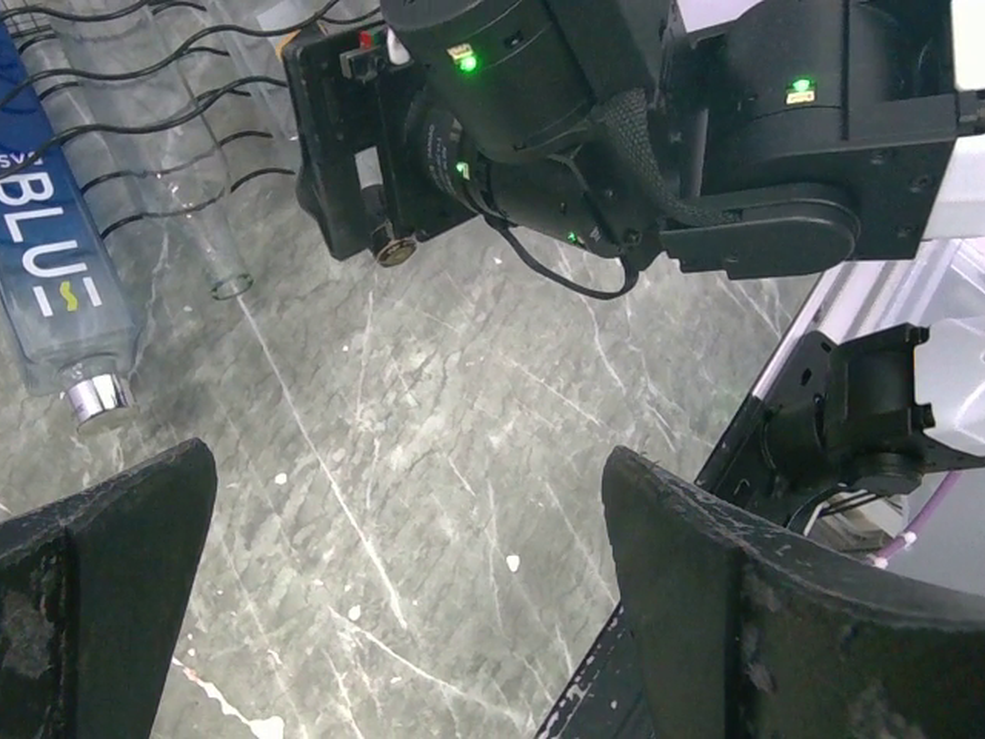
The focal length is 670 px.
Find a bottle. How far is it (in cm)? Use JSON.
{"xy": [174, 162], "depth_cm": 46.3}
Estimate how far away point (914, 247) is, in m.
0.203
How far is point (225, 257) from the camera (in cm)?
42.0
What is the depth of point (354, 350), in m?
0.457
